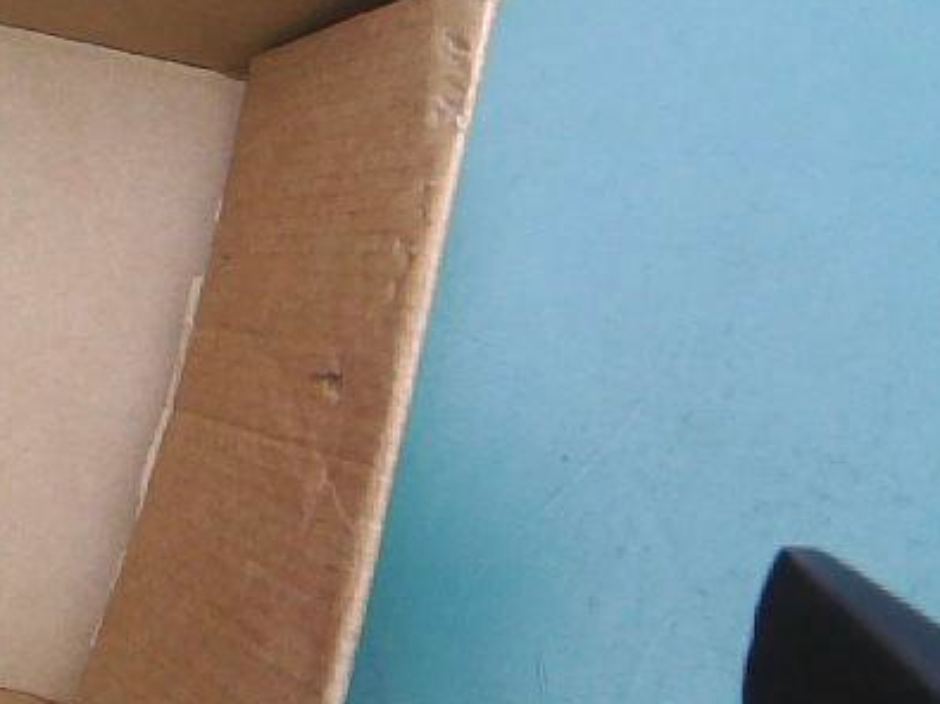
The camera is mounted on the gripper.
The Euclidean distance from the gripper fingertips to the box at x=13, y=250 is 22.4 cm.
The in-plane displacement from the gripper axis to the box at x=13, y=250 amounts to 8.5 cm left and 2.5 cm down.
